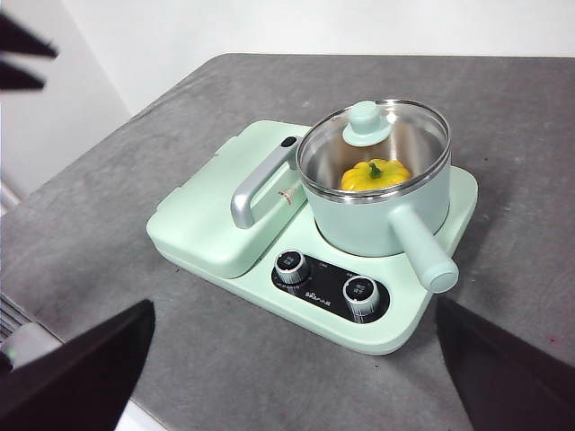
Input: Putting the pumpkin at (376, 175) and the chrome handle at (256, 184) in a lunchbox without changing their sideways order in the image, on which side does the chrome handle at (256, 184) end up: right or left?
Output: Left.
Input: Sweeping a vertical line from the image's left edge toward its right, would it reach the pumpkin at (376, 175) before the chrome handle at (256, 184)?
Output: No.
